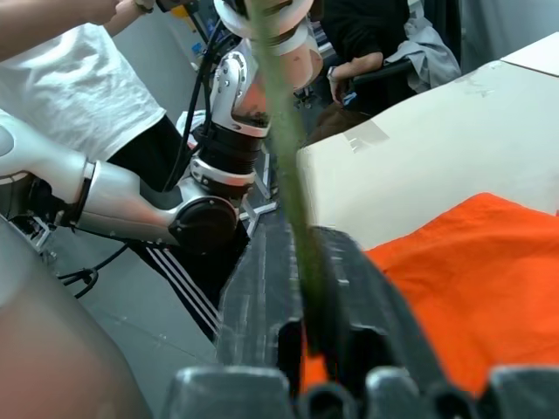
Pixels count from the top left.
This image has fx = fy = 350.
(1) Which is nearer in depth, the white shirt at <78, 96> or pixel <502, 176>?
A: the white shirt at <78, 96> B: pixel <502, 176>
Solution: B: pixel <502, 176>
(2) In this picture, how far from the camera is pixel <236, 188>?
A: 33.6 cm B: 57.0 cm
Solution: A: 33.6 cm
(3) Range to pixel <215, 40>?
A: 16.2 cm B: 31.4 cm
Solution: B: 31.4 cm
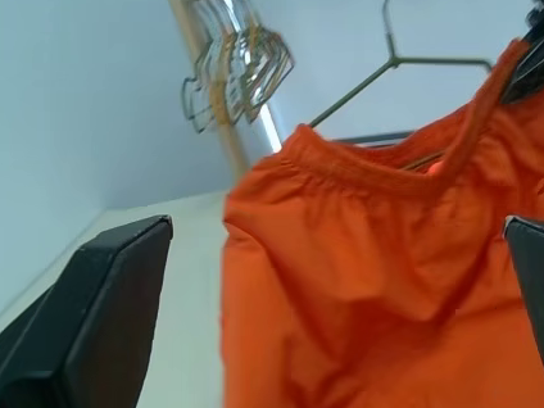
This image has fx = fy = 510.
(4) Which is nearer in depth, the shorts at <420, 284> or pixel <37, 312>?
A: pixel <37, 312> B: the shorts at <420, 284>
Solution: A: pixel <37, 312>
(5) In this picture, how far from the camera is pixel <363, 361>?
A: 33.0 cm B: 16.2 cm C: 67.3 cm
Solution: A: 33.0 cm
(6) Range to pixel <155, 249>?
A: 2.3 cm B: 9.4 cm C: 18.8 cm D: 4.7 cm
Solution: B: 9.4 cm
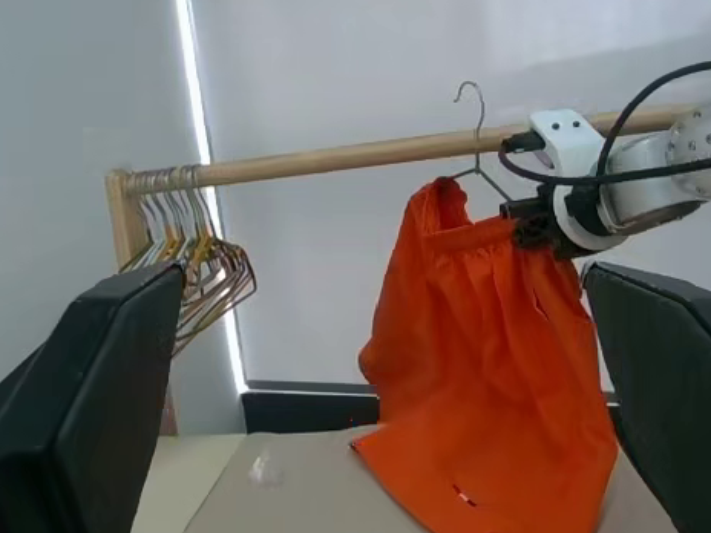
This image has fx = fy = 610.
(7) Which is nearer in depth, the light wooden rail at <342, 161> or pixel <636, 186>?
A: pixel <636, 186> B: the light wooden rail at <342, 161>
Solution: A: pixel <636, 186>
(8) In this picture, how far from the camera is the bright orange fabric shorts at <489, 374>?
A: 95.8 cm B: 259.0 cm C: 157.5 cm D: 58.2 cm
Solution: D: 58.2 cm
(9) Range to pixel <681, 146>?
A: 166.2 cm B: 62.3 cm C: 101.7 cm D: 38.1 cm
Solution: D: 38.1 cm
